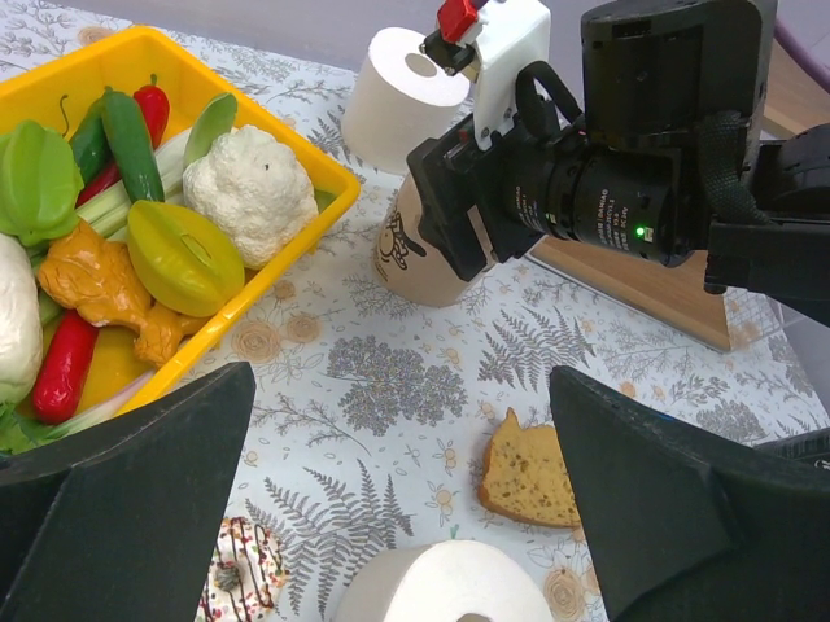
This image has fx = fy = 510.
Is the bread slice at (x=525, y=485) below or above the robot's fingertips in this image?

In the image, the bread slice at (x=525, y=485) is below the robot's fingertips.

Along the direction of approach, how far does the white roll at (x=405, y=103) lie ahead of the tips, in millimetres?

382 millimetres in the pointing direction.

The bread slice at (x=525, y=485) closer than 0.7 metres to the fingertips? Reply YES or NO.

YES

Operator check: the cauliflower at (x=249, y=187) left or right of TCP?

Pretty sure it's left.

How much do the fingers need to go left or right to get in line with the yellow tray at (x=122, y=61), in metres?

Best guess: 0.244 metres left.

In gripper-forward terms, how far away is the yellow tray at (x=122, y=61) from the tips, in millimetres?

Approx. 363 millimetres.

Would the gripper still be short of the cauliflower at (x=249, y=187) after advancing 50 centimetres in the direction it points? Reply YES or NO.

NO

